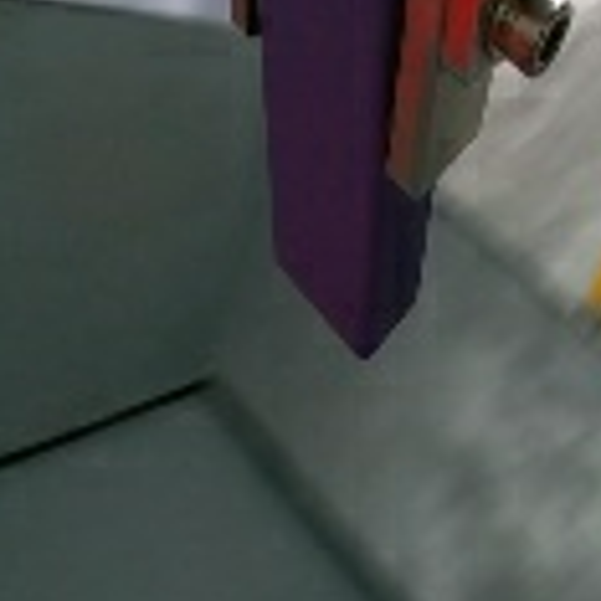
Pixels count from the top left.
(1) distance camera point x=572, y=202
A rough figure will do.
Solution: 66 cm
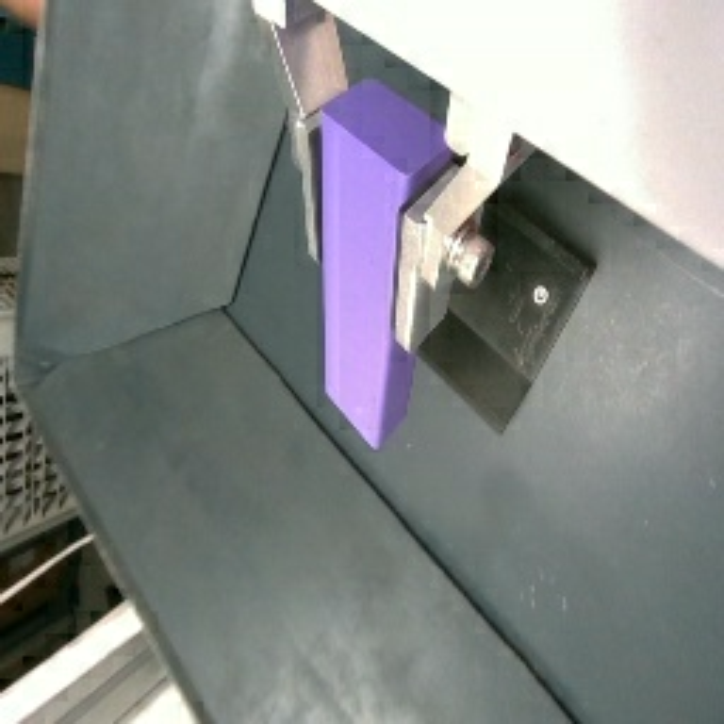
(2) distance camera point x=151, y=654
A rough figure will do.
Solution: 42 cm
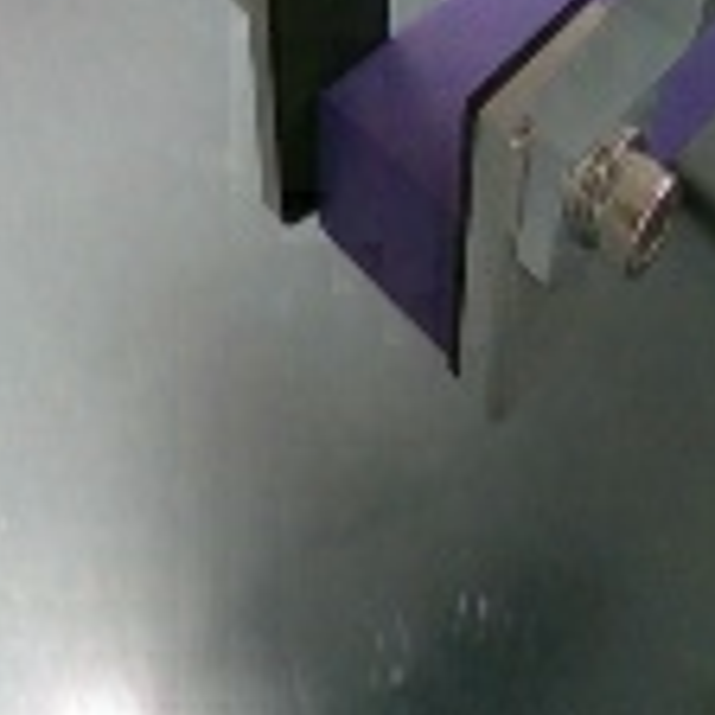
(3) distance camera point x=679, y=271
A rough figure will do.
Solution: 26 cm
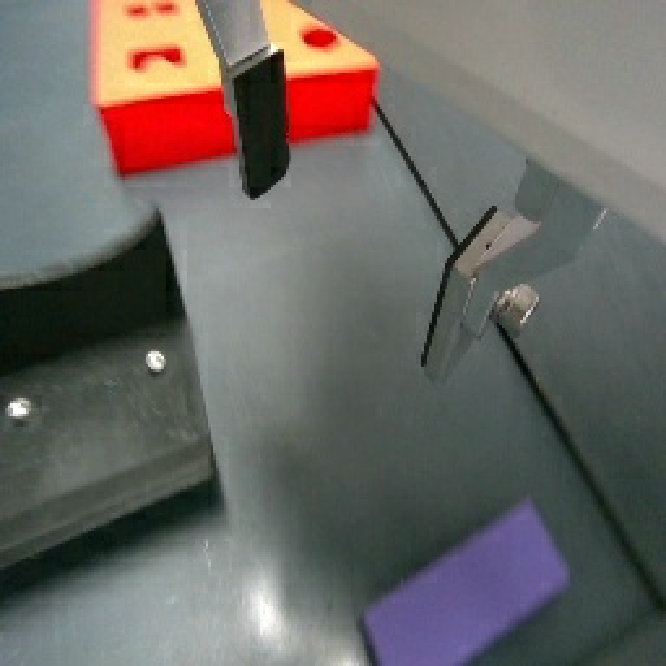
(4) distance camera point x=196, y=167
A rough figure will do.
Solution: 35 cm
